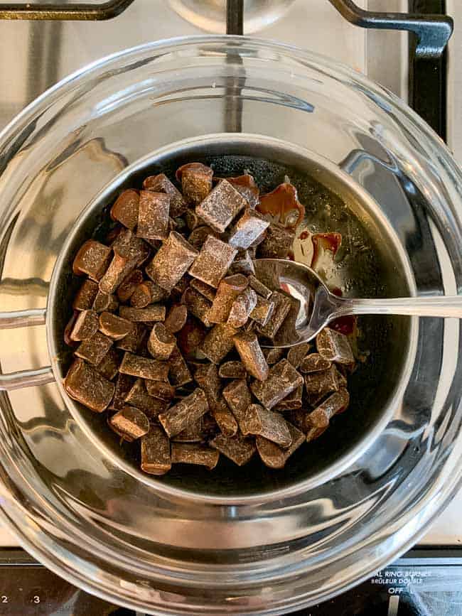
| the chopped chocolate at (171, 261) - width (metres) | 0.015 |
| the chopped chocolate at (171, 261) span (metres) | 0.023 |
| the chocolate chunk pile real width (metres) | 0.135 |
